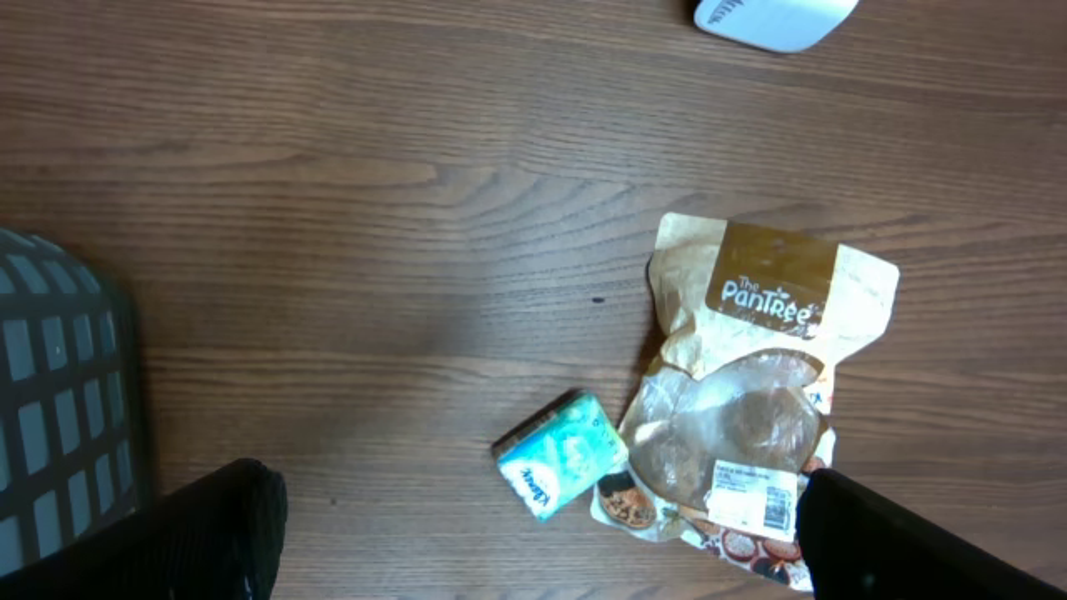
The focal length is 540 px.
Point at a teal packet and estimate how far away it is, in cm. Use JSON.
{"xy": [564, 447], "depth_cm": 34.3}
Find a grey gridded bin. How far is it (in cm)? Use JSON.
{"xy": [75, 485], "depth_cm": 23.1}
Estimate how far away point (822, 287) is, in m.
0.331
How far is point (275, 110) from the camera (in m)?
0.329
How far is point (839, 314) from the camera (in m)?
0.330
